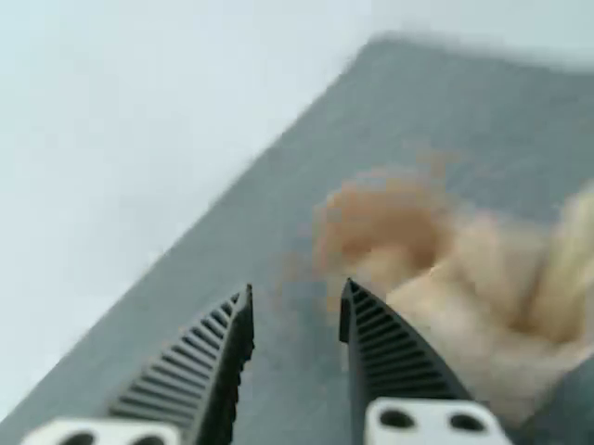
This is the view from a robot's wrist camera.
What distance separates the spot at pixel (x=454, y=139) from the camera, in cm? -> About 42.1 centimetres from the camera.
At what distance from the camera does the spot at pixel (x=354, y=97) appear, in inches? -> 18.3 inches from the camera.
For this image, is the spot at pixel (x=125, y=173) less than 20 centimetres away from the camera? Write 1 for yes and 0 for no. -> 0
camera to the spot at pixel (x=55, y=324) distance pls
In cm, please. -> The spot at pixel (x=55, y=324) sits about 36.0 centimetres away.
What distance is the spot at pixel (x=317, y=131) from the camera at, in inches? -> The depth is 17.5 inches.
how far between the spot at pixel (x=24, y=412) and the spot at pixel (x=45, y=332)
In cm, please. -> 6.2 centimetres
